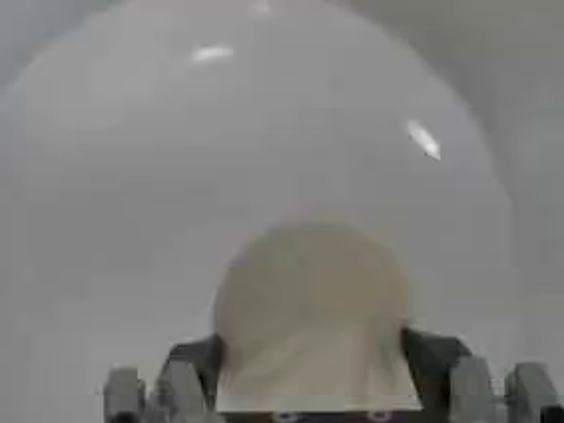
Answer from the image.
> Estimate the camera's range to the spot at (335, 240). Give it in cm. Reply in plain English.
The spot at (335, 240) is at a depth of 21.7 cm.
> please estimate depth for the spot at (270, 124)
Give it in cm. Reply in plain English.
From the lens, the spot at (270, 124) is about 37.0 cm away.
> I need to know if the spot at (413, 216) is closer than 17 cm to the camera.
no
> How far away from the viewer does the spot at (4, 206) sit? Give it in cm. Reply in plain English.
The depth of the spot at (4, 206) is 32.5 cm.
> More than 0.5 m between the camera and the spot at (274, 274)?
no
